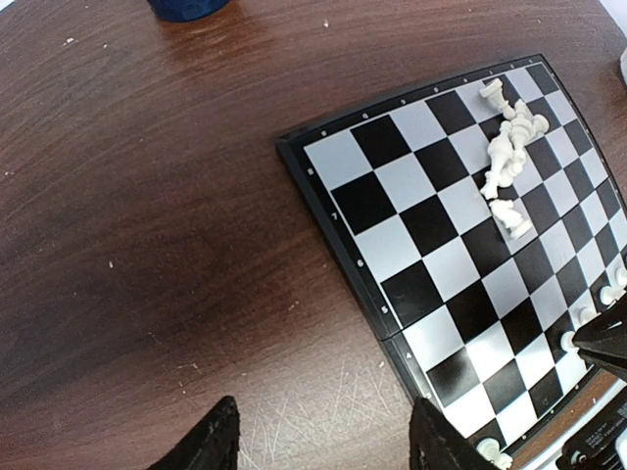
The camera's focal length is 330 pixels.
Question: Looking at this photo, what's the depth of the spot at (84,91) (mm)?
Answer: roughly 210 mm

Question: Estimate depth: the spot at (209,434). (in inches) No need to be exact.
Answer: roughly 3 in

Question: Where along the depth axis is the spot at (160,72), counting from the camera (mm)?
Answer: roughly 218 mm

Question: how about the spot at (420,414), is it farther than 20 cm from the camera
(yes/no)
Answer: no

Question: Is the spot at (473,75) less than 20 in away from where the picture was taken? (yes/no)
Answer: yes

